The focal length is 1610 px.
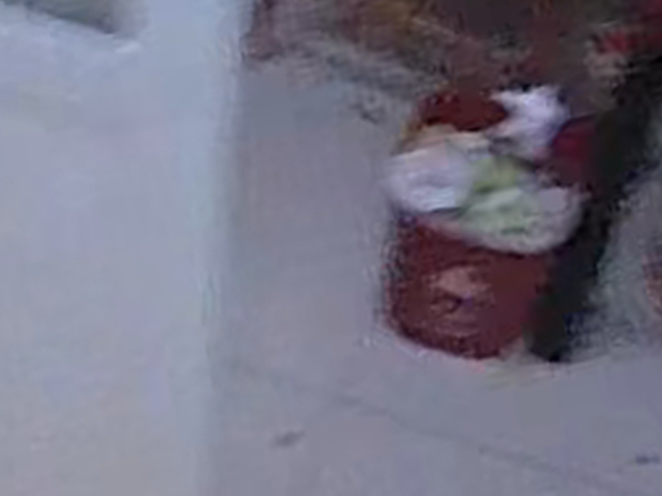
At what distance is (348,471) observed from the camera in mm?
1926

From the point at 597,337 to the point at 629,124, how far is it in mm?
258

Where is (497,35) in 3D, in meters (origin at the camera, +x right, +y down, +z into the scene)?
(0.192, -0.246, 1.885)

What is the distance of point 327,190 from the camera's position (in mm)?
1989

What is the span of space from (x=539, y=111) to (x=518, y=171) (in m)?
0.073

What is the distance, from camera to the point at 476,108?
1850 mm

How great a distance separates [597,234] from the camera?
1.864 meters

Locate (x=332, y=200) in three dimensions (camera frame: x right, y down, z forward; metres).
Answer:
(0.001, -0.058, 1.991)

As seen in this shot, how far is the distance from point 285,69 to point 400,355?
1.232 ft

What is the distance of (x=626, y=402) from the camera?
6.314 ft

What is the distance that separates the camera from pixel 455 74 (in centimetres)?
191.1

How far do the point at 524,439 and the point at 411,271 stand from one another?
268 mm

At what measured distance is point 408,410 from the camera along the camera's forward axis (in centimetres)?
194.6

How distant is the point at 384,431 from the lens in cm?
193.7

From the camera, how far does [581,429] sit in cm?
193.8

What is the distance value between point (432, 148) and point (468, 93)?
8.7 cm

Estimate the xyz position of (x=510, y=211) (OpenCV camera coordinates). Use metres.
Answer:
(0.204, -0.042, 1.851)

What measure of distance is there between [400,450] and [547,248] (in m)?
0.307
